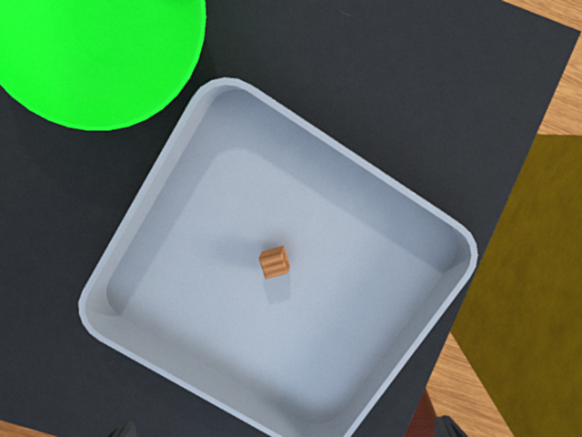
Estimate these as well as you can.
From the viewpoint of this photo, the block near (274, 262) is 39.8 cm away.
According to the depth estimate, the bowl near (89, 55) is 39.7 cm from the camera.
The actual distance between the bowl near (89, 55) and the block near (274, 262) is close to 24.5 cm.
